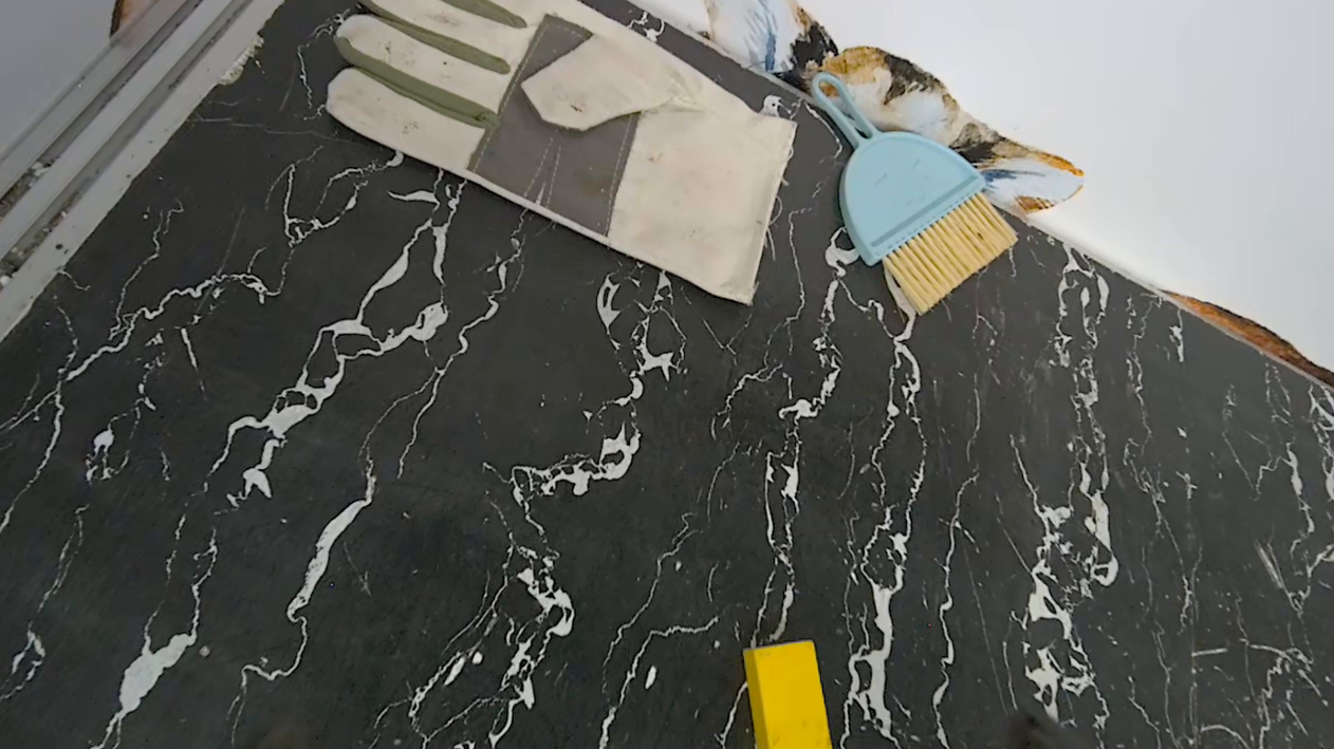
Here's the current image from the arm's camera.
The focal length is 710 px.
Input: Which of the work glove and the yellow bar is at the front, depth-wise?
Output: yellow bar
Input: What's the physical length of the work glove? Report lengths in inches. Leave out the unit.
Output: 9.6
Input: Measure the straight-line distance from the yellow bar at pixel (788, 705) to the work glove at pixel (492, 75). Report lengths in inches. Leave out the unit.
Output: 13.0
